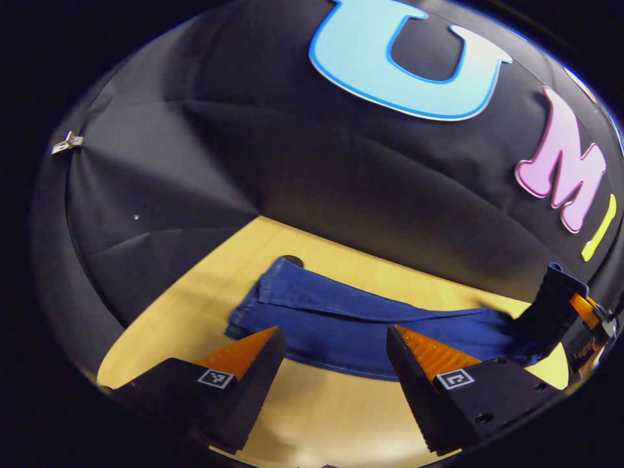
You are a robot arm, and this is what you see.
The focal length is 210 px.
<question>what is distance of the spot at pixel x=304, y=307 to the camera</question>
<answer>The spot at pixel x=304, y=307 sits about 28 cm away.</answer>
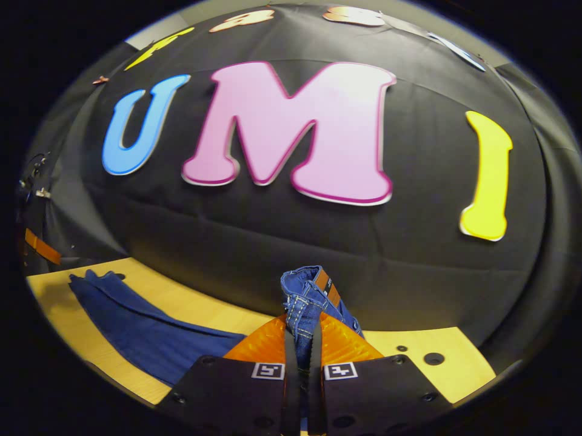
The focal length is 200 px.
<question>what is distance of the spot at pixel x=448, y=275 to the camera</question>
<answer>The spot at pixel x=448, y=275 sits about 35 cm away.</answer>
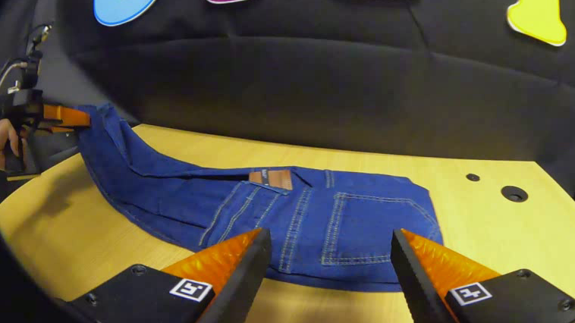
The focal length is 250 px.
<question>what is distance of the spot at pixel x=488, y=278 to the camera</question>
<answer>The spot at pixel x=488, y=278 sits about 7 cm away.</answer>
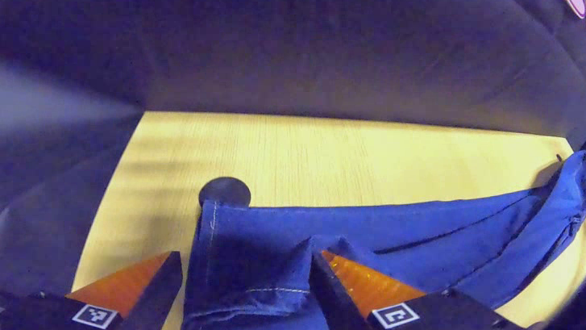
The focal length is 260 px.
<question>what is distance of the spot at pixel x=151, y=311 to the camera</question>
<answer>The spot at pixel x=151, y=311 sits about 9 cm away.</answer>
